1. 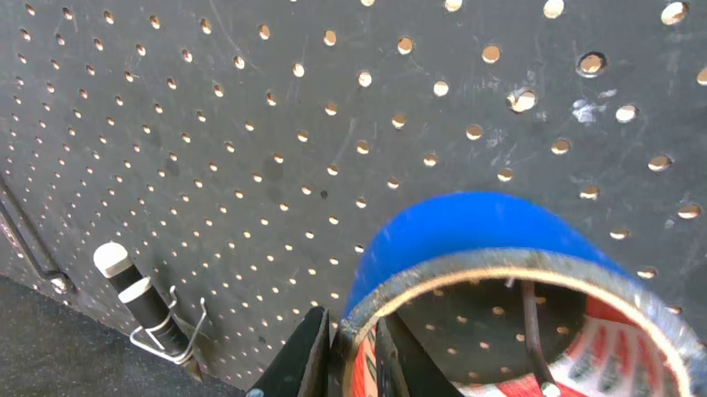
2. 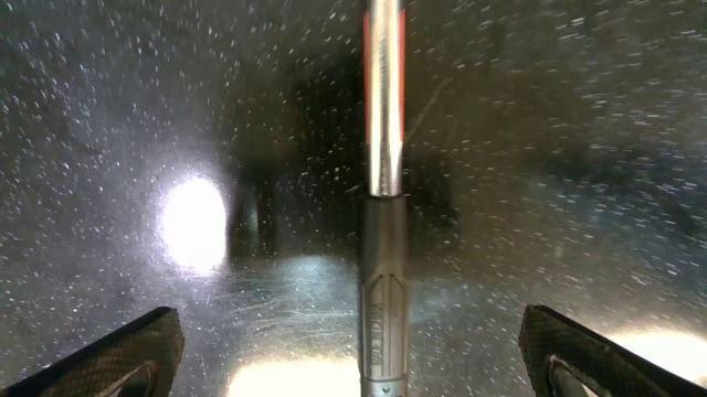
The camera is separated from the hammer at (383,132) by 0.112 m.
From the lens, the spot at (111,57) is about 0.108 m away.
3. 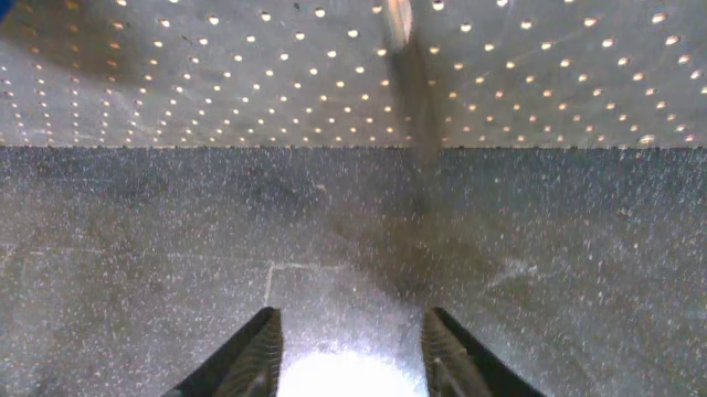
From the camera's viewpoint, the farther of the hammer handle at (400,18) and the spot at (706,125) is the spot at (706,125).
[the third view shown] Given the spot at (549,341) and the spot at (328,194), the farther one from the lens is the spot at (328,194).
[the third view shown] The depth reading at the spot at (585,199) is 0.245 m.
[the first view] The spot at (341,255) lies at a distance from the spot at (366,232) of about 0.021 m.
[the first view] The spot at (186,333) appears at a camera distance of 0.302 m.
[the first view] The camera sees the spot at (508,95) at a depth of 0.119 m.
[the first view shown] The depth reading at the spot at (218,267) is 0.232 m.
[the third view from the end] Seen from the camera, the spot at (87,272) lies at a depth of 0.320 m.
